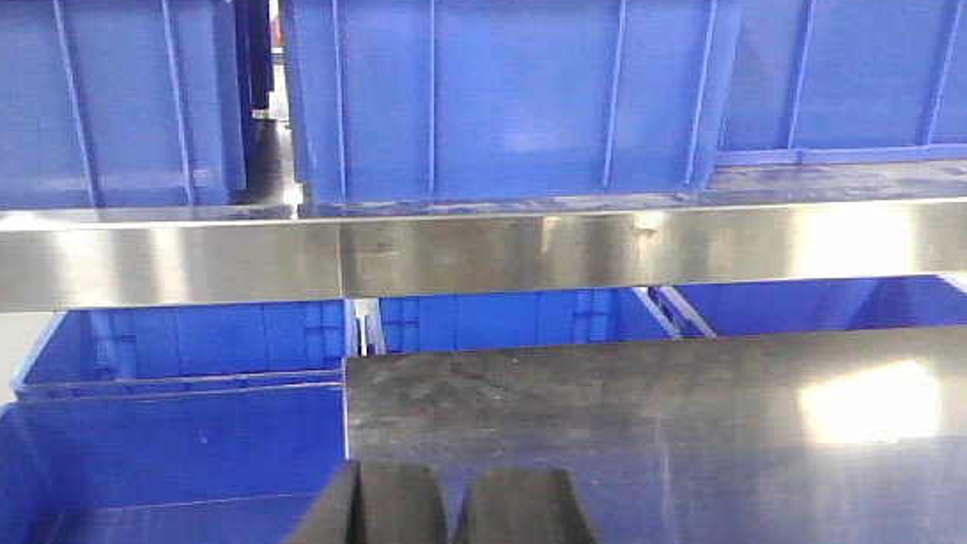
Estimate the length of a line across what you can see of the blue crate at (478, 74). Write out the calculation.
Physical span ≈ 31.9 cm
Endpoints: (287, 74), (728, 74)
Apparent span = 728 − 287 = 441 px
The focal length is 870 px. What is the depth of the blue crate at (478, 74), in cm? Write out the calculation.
Depth = focal length × physical span ÷ apparent span = 870 × 31.9 ÷ 441 = 62.9 cm
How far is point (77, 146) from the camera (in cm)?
59.7
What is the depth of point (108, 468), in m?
1.118
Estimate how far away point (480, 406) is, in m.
0.565
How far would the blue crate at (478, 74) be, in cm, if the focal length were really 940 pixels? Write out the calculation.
Depth = focal length × physical span ÷ apparent span = 940 × 31.9 ÷ 441 = 68.0 cm
